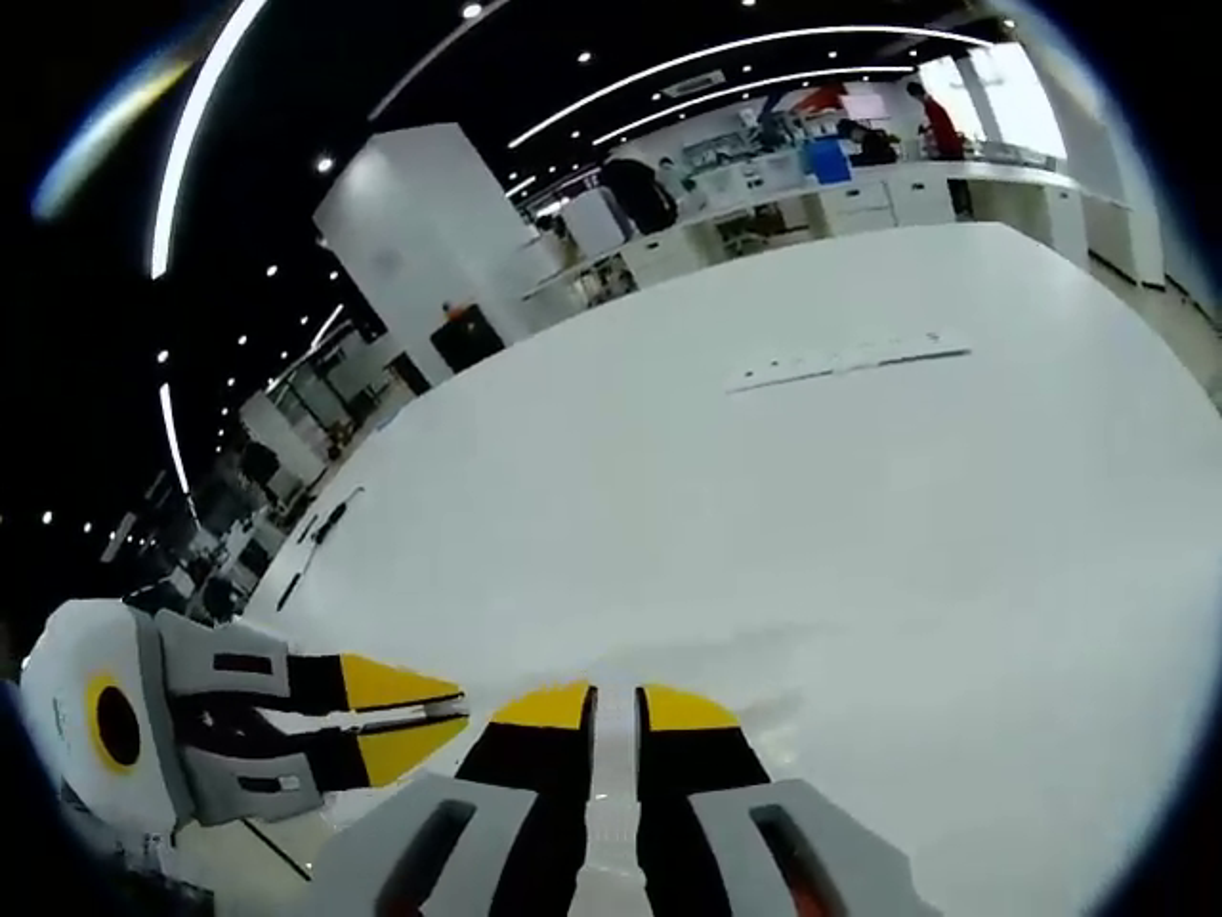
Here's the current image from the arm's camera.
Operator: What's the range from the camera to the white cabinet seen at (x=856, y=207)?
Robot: 1376 mm
